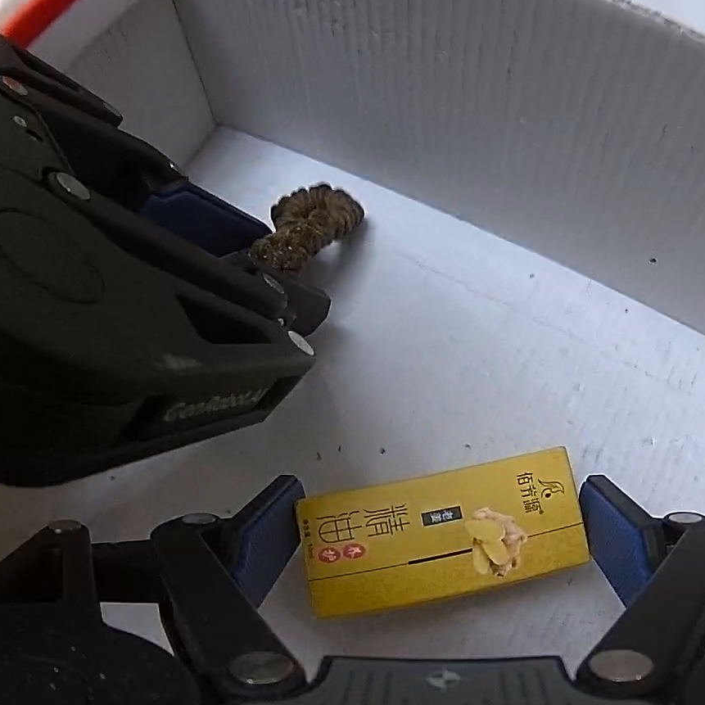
Prompt: Give me the longest visible dimension of the small yellow carton.
[A] 3.0 cm
[B] 6.2 cm
Response: [B] 6.2 cm

Prompt: When you look at this photo, can you tell me which of the two, the small yellow carton or the white cardboard box near column 627, row 246, is positioned farther away from the camera that took it?
[A] the white cardboard box
[B] the small yellow carton
Response: [A] the white cardboard box

